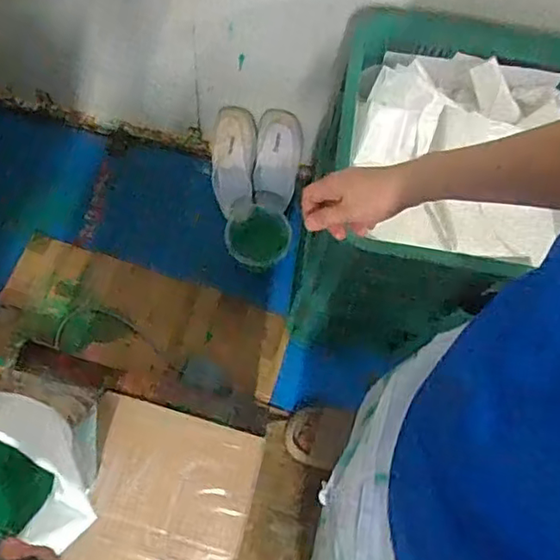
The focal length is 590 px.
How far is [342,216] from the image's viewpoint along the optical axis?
0.58 m

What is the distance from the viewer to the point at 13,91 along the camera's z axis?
1.29 meters

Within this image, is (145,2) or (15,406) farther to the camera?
(145,2)

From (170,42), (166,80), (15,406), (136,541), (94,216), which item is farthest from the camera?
(94,216)

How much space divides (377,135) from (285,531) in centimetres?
73.2

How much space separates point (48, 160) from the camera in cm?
134.3

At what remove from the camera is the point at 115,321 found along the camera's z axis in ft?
4.03

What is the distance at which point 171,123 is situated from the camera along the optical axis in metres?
1.30

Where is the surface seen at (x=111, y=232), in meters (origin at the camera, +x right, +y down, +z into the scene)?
(-0.390, -0.112, 1.319)

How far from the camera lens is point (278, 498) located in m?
1.15

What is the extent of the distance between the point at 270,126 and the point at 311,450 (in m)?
0.65

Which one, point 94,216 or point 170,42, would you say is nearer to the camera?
point 170,42

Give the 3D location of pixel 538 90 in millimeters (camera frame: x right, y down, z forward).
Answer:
(387, -289, 890)

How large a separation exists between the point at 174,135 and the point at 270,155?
0.27 metres

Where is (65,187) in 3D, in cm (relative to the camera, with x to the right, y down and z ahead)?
(-52.6, -22.8, 138.1)

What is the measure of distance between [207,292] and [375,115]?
58.9 cm

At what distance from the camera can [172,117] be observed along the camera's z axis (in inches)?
50.39

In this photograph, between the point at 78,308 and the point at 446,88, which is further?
the point at 78,308

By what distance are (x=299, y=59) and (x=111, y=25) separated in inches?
14.32

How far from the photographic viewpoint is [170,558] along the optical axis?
2.148ft

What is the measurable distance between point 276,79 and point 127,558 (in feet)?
2.73

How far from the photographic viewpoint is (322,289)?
0.92 metres

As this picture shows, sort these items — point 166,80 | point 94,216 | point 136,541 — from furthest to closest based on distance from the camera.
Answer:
point 94,216, point 166,80, point 136,541
